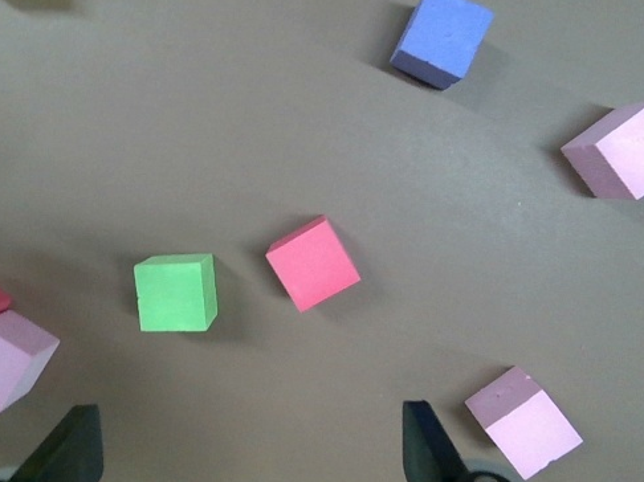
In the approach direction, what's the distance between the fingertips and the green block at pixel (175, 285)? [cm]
27.7 centimetres
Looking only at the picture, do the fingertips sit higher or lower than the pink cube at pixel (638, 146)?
lower
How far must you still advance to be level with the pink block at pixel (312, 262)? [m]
0.274 metres
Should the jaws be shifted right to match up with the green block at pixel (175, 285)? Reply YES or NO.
NO
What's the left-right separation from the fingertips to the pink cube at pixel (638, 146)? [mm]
right by 302 millimetres
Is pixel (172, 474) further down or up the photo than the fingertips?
down
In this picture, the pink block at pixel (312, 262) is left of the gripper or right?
right
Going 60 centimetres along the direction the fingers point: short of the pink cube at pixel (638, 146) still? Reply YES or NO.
NO
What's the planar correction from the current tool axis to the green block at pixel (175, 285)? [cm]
left by 8.2 centimetres; down by 2.7 centimetres
